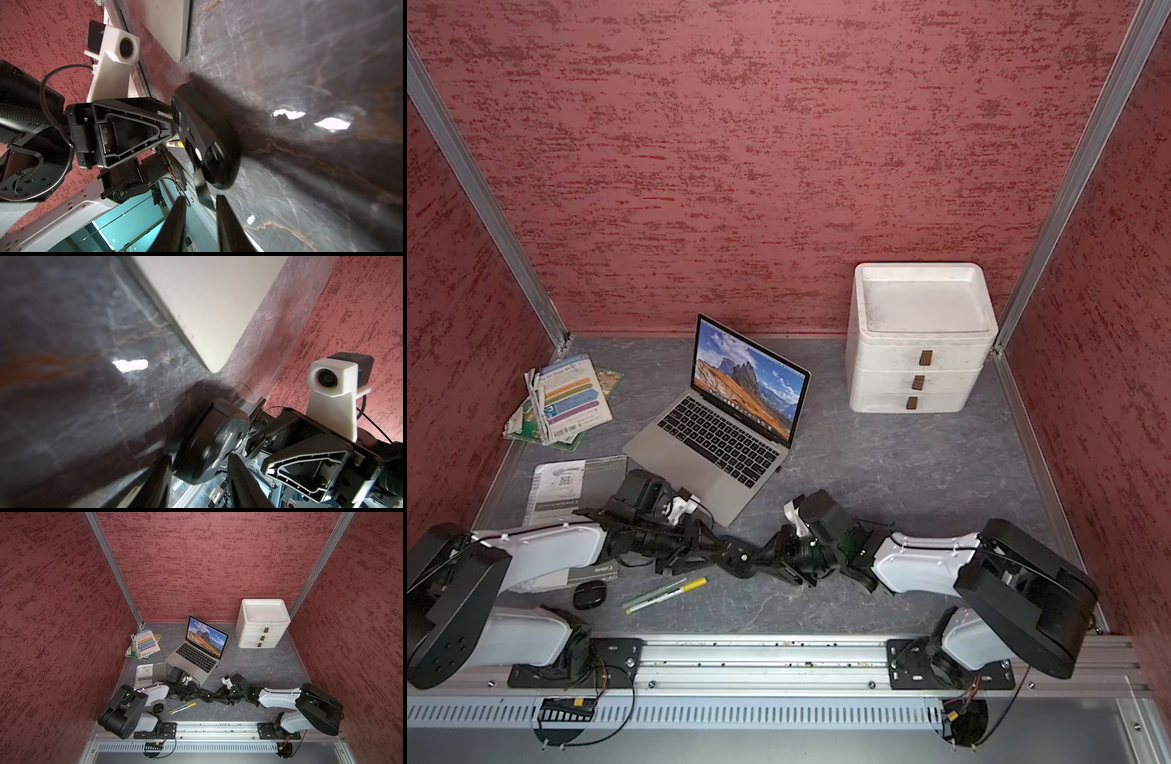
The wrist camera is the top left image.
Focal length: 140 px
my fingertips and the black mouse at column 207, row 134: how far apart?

That's about 4.4 centimetres.

